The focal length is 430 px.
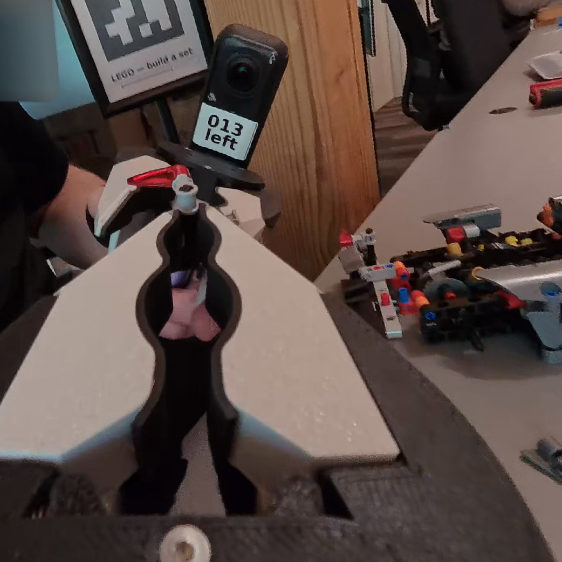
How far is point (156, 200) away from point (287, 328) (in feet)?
0.47

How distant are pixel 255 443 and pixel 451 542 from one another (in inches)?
1.07

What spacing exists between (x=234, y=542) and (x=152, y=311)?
5.6 cm

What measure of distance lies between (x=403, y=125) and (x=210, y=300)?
13.643 ft

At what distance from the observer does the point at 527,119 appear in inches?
25.82

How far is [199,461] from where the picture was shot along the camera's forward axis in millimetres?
233

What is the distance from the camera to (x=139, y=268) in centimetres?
9.7

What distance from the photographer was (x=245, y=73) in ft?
0.84

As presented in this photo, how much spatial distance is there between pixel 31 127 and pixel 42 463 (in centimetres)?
42.7

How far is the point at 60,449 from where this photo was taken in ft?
0.20

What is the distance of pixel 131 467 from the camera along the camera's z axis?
0.07 meters

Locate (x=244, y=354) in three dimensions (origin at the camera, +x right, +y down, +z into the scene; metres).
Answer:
(-0.008, 0.013, 0.082)

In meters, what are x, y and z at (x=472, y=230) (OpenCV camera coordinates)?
(0.119, -0.036, 0.320)

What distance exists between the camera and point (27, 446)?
0.06 meters

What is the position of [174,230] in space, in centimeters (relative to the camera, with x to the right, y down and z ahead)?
(-3.1, -1.4, 11.6)

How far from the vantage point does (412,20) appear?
76.37 inches

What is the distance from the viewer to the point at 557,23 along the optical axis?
1.44 meters

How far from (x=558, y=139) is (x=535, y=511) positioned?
1.584 ft
